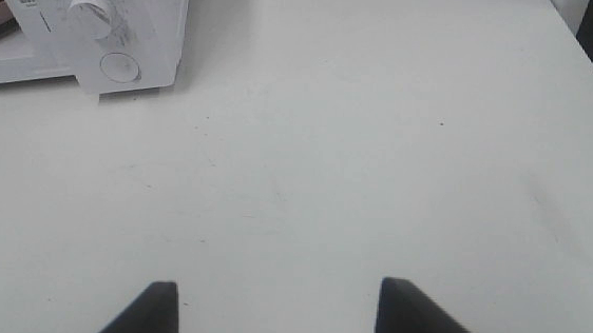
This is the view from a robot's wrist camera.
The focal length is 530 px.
The real-world width of the round button at pixel (120, 69) is close to 36 mm.
The round button at pixel (120, 69) is at a depth of 509 mm.
